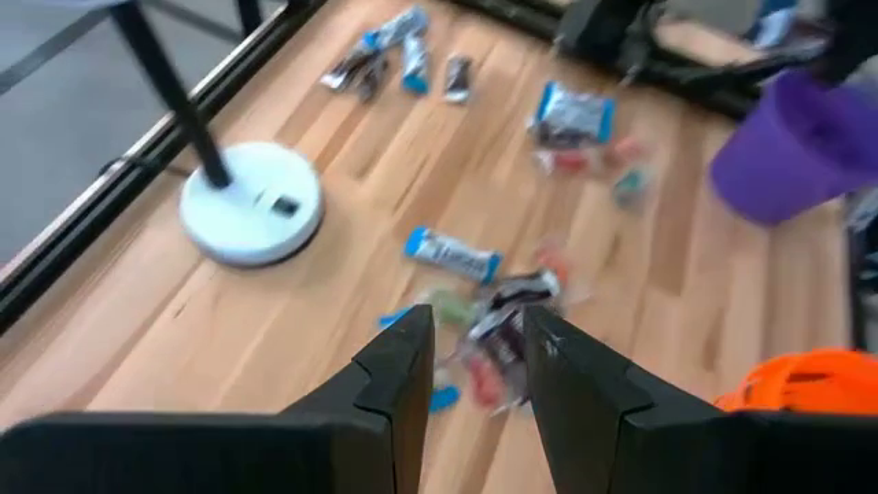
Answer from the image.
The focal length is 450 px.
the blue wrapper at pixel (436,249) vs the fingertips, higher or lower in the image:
higher
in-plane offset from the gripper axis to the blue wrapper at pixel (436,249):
2 cm to the left, then 9 cm down
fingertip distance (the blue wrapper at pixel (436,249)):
33 cm
